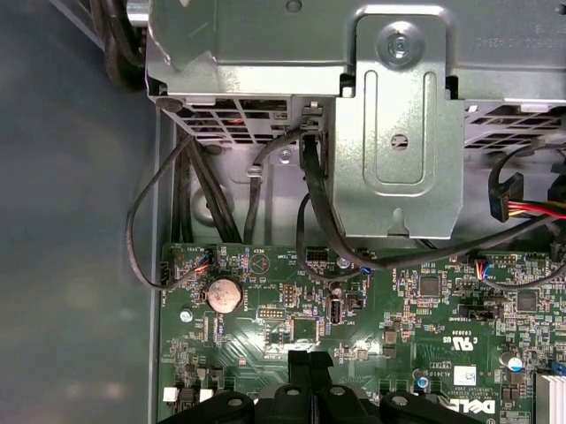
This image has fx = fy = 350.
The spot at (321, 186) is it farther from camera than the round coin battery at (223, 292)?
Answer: No
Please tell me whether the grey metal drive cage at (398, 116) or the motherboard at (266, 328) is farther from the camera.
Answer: The motherboard
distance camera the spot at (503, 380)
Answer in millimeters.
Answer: 207 millimeters
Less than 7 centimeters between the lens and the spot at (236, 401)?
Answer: No
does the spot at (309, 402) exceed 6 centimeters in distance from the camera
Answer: Yes
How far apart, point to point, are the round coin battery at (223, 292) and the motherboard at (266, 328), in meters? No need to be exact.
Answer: 0.03 meters
